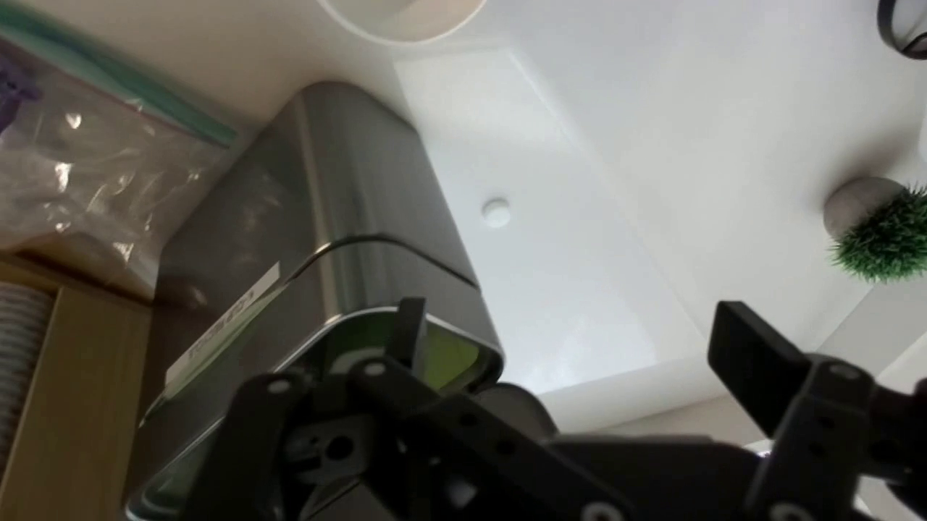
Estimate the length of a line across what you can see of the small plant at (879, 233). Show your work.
True size ≈ 8.7 cm
Edge pixels: (879, 207), (879, 282)
Apparent size = 282 - 207 = 75 px
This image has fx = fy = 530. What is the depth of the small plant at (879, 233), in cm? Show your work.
Depth = focal length * true size / apparent size = 530 * 8.7 / 75 = 61.5 cm
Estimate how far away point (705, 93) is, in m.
0.485
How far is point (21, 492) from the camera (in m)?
0.306
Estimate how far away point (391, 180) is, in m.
0.321
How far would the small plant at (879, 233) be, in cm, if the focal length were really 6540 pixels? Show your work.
Depth = focal length * true size / apparent size = 6540 * 8.7 / 75 = 758.6 cm
